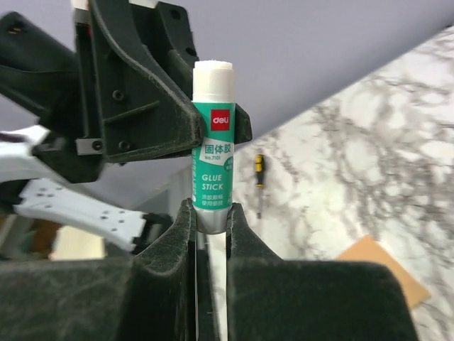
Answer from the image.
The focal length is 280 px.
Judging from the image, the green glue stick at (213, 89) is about 0.07 m long.
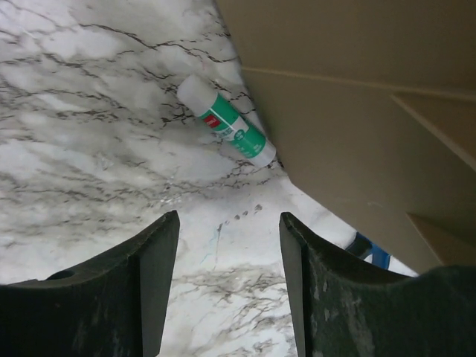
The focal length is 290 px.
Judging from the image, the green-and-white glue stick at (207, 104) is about 0.08 m long.
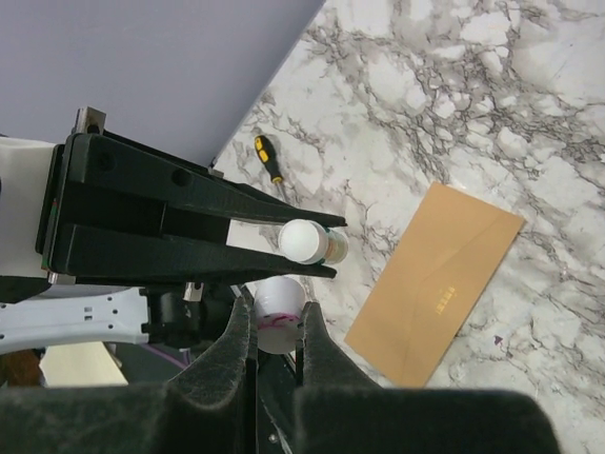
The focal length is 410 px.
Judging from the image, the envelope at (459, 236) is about 0.22 m long.
